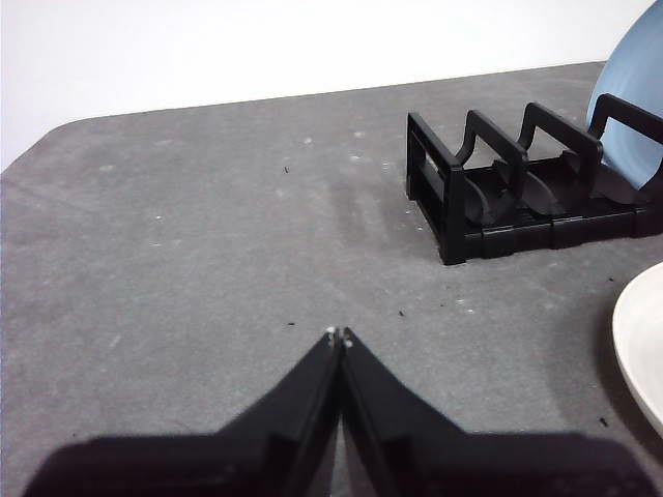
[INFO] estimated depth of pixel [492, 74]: 0.741 meters.
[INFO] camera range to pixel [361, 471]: 0.093 meters.
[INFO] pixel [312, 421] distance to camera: 0.084 meters.
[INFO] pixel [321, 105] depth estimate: 0.680 meters.
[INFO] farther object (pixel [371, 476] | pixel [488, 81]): Pixel [488, 81].
